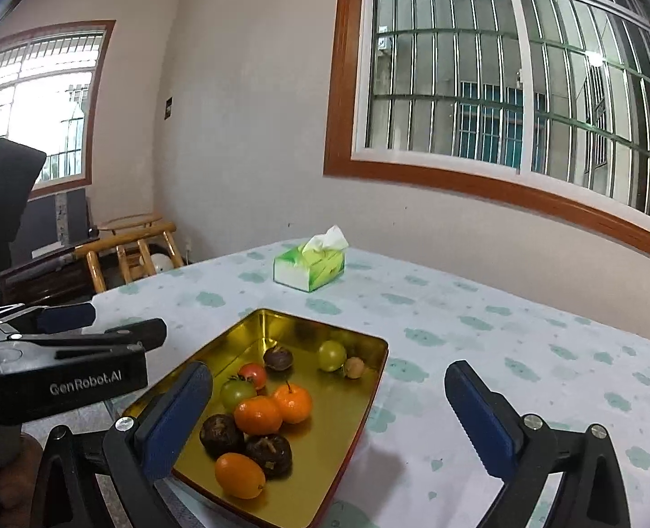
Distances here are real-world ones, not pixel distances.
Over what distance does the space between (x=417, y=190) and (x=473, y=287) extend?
1.385 ft

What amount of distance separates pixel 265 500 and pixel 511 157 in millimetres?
1153

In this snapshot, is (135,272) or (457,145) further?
(457,145)

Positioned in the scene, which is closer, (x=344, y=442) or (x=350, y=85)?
(x=344, y=442)

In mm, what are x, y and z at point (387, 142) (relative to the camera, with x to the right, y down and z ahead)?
(274, -539, 1128)

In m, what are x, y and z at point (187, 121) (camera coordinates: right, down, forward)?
(-1.056, -1.115, 1.753)

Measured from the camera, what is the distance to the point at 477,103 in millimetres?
844

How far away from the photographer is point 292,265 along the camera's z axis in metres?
0.533

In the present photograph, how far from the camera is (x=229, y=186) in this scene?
154.0 cm

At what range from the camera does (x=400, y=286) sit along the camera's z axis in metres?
0.582

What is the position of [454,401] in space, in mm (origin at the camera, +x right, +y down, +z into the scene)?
(52, 54, 93)

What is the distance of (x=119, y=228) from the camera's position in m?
1.548

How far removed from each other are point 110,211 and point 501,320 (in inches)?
115.70

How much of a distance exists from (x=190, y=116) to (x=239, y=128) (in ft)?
2.370

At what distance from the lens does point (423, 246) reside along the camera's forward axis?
0.916 meters

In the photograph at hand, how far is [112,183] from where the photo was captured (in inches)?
78.77

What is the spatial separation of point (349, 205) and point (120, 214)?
235.5 centimetres

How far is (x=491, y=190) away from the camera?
73.4 cm

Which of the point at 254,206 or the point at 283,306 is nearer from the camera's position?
the point at 283,306

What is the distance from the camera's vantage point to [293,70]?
3.569 feet

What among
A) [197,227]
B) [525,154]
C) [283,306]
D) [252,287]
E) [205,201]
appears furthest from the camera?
[197,227]

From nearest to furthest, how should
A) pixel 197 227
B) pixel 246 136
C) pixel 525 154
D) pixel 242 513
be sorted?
pixel 242 513, pixel 525 154, pixel 246 136, pixel 197 227

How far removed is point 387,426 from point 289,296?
31.3 centimetres
